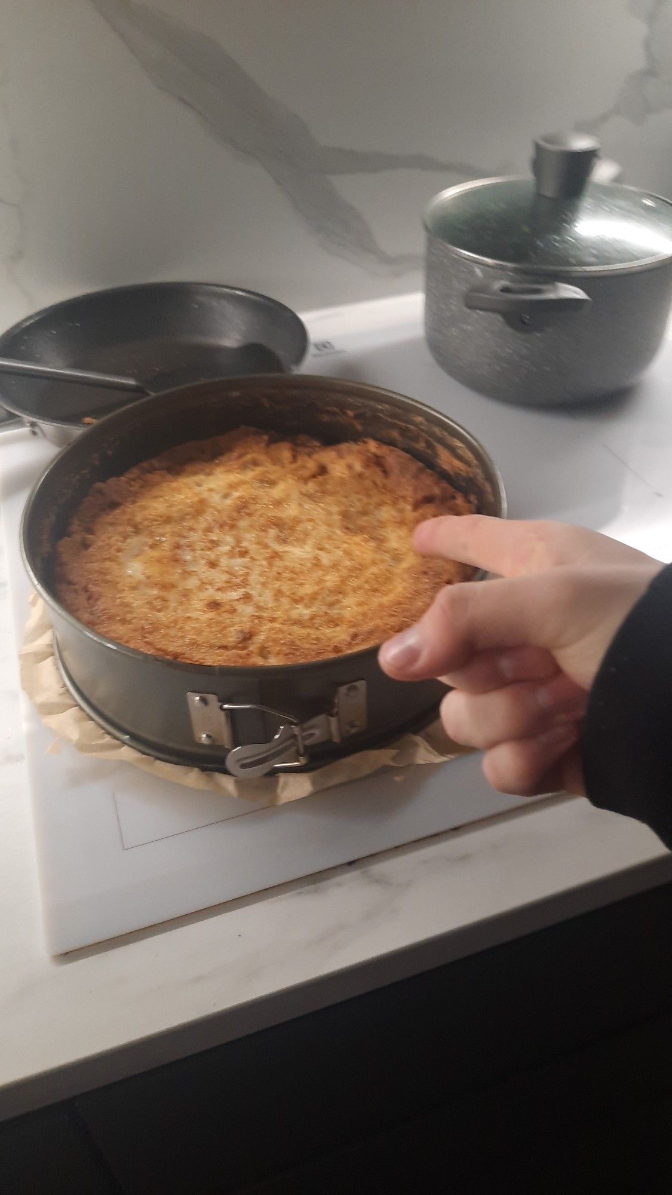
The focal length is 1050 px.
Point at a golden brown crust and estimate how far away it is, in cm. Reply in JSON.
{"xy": [257, 549], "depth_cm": 62.1}
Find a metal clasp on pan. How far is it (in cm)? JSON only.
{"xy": [287, 732], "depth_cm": 49.2}
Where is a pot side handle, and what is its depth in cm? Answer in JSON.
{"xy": [526, 297], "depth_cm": 65.9}
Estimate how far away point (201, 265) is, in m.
0.847
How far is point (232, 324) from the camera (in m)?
0.811
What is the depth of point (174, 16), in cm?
71.2
